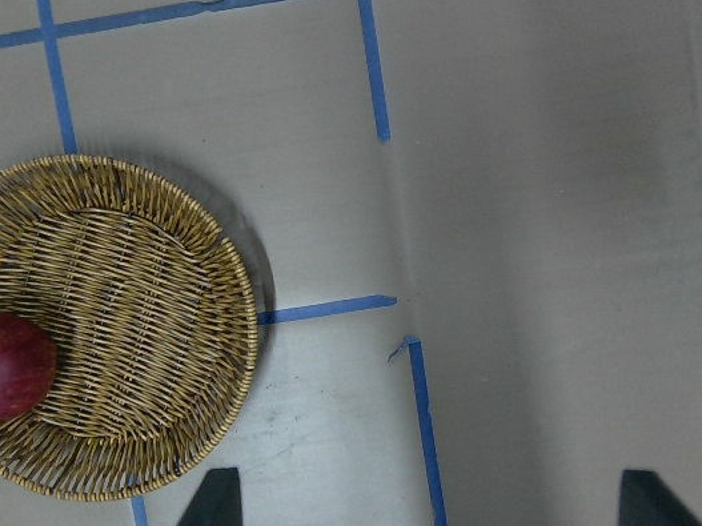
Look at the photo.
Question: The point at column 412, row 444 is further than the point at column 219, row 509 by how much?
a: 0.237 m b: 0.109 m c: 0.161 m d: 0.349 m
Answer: d: 0.349 m

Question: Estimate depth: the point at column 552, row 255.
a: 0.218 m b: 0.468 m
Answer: b: 0.468 m

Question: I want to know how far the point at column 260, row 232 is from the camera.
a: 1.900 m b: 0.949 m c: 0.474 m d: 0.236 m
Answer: c: 0.474 m

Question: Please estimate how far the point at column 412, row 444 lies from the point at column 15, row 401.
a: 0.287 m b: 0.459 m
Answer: a: 0.287 m

